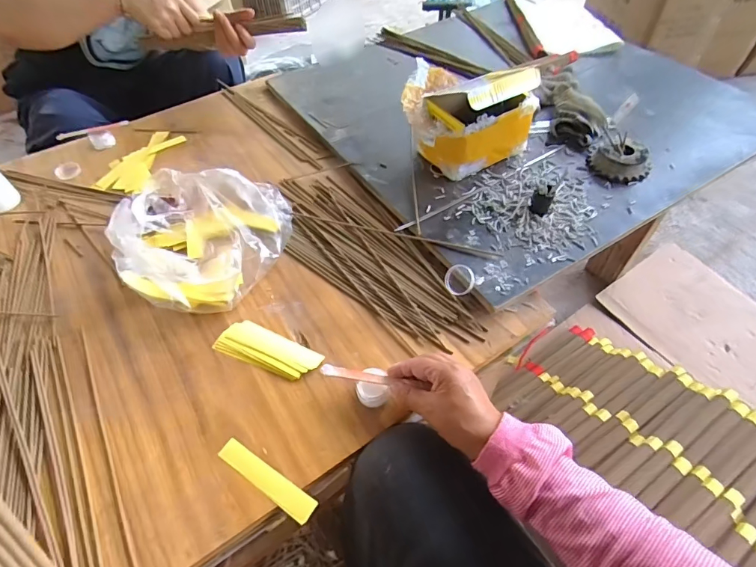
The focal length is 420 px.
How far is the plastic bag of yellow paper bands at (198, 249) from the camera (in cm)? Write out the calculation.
Edge pixels: (105, 233), (291, 233)
Physical span ~ 24.9 cm
Span in the image = 291 - 105 = 186 px
Depth = focal length * physical span / span in the image = 420 * 24.9 / 186 = 56.2 cm
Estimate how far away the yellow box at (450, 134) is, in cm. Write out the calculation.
Edge pixels: (401, 103), (527, 141)
Physical span ~ 20.5 cm
Span in the image = sqrt((527 - 401)**2 + (141 - 103)**2) = 132 px
Depth = focal length * physical span / span in the image = 420 * 20.5 / 132 = 65.2 cm
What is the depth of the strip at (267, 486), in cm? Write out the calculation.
Edge pixels: (222, 447), (311, 514)
Physical span ~ 10.9 cm
Span in the image = sqrt((311 - 222)**2 + (514 - 447)**2) = 111 px
Depth = focal length * physical span / span in the image = 420 * 10.9 / 111 = 41.2 cm
